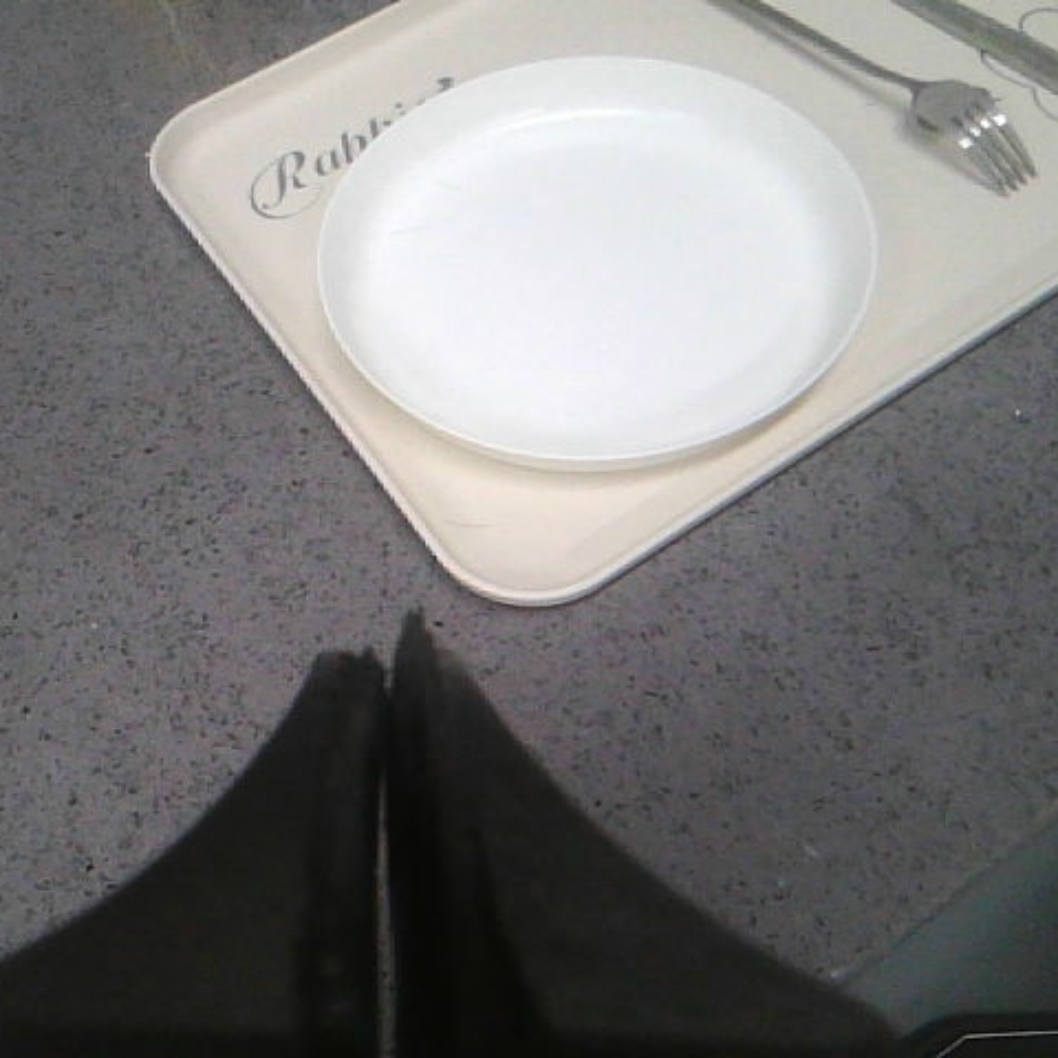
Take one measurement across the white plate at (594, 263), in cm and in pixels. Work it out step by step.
Actual size ~ 18.3 cm
Opposite edges: (318, 263), (876, 263)
Size in pixels = 876 - 318 = 558 px
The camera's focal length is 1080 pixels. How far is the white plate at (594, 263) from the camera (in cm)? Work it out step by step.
Distance from the camera = focal length * actual size / size in pixels = 1080 * 18.3 / 558 = 35.4 cm
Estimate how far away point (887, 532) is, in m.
0.314
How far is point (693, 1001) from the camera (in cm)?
6.0
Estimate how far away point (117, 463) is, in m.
0.365
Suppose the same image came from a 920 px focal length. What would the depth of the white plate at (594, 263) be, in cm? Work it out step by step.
Distance from the camera = focal length * actual size / size in pixels = 920 * 18.3 / 558 = 30.2 cm
